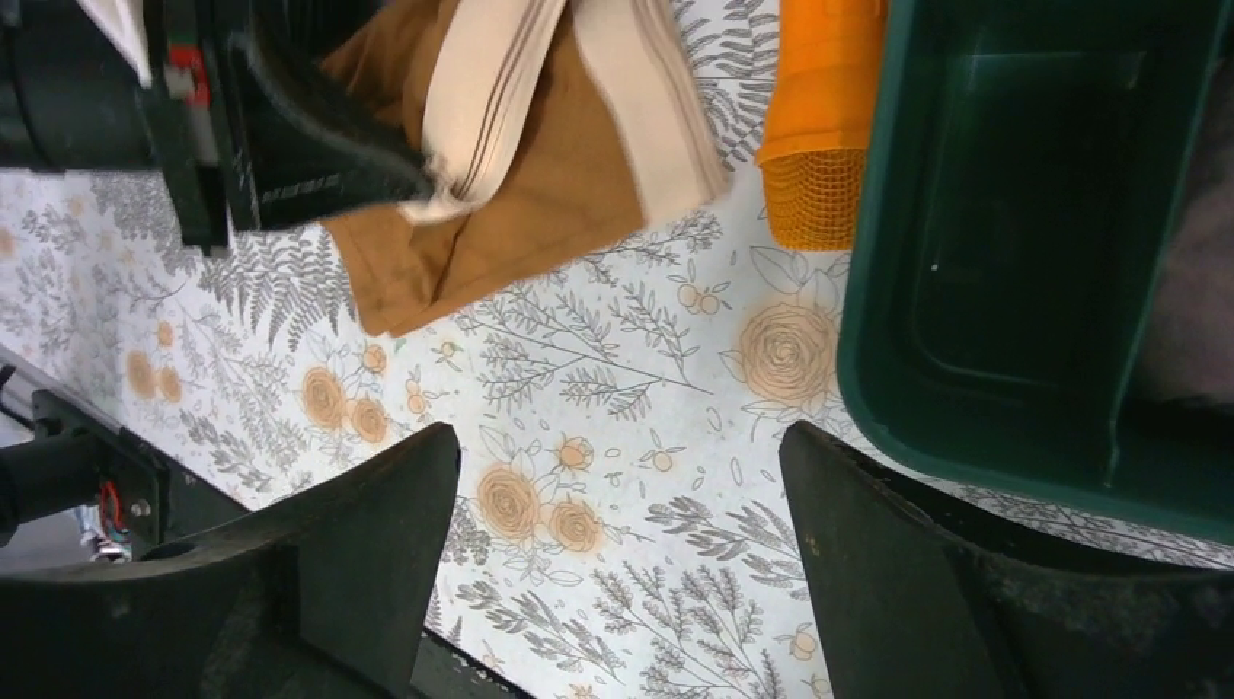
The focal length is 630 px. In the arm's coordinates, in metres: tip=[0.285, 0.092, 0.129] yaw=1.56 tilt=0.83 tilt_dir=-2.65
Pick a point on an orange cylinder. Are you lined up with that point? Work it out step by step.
Orange cylinder: at (819, 112)
Where the gripper would land if it went straight down: (764, 354)
Offset right in the picture ~ 0.027 m
Offset up in the picture ~ 0.083 m
Picture right, in the arm's axes = (cos(yaw), sin(yaw)) = (cos(1.56), sin(1.56)) = (0.011, 1.000)
Picture up, in the arm's axes = (-sin(yaw), cos(yaw)) = (-1.000, 0.011)
Move = offset right * picture right + offset up * picture up = 0.027 * (0.011, 1.000) + 0.083 * (-1.000, 0.011) = (-0.083, 0.028) m
New position = tip + move = (0.285, 0.092) + (-0.083, 0.028) = (0.202, 0.120) m
Distance to move = sqrt((-0.083)**2 + 0.028**2) = 0.088 m
Lined up (within 0.02 m)? 0.088 >= 0.02, so no
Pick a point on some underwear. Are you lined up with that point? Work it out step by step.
Underwear: at (537, 91)
Where the gripper would land if it went straight down: (764, 354)
Offset right in the picture ~ -0.104 m
Offset up in the picture ~ 0.112 m
Picture right, in the arm's axes = (cos(yaw), sin(yaw)) = (cos(1.56), sin(1.56)) = (0.011, 1.000)
Picture up, in the arm's axes = (-sin(yaw), cos(yaw)) = (-1.000, 0.011)
Move = offset right * picture right + offset up * picture up = -0.104 * (0.011, 1.000) + 0.112 * (-1.000, 0.011) = (-0.113, -0.103) m
New position = tip + move = (0.285, 0.092) + (-0.113, -0.103) = (0.172, -0.011) m
Distance to move = sqrt((-0.113)**2 + (-0.103)**2) = 0.153 m
Lined up (within 0.02 m)? 0.153 >= 0.02, so no
